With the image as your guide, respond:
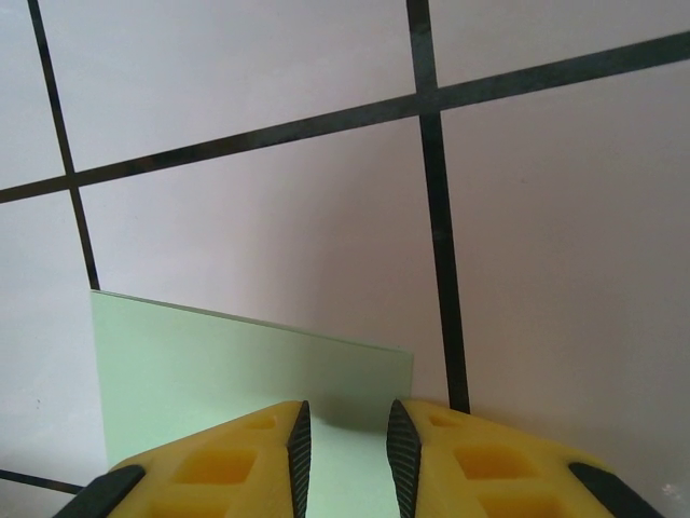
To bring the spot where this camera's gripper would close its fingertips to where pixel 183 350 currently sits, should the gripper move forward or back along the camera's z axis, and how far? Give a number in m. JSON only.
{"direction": "forward", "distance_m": 0.020}

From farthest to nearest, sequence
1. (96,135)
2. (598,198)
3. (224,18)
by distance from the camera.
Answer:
(96,135) → (224,18) → (598,198)

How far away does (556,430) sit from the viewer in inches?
3.16

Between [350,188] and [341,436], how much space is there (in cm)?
5.7

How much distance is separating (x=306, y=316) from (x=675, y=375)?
0.070 meters

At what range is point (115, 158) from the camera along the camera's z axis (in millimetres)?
110

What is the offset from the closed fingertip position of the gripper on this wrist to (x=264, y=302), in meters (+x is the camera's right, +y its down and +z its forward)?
(-0.021, -0.025, 0.007)

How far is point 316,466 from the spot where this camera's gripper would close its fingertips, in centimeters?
2.0

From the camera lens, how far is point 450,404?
87 millimetres

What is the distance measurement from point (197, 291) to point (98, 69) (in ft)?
0.202

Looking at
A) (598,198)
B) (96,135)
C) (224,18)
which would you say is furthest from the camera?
(96,135)

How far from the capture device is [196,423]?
0.116m

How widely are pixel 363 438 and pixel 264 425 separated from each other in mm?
28

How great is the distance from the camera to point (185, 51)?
0.096 m

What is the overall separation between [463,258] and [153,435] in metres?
0.103

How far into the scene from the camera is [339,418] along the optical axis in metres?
0.098

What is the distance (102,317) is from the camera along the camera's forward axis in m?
0.123

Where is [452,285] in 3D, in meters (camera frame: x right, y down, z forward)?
(0.021, 0.004, 0.083)

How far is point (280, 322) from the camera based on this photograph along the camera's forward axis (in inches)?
3.92

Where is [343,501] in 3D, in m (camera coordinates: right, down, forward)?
(0.000, 0.057, 0.102)

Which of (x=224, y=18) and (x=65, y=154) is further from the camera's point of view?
(x=65, y=154)

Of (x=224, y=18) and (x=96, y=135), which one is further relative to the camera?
(x=96, y=135)

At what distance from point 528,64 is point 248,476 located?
7.9cm

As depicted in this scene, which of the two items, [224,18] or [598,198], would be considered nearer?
[598,198]

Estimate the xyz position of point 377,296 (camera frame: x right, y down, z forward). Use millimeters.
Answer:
(7, 7, 89)

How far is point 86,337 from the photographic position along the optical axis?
0.418 feet

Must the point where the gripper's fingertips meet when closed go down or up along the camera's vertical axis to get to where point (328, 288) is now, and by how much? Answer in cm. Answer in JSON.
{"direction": "up", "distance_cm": 2.9}
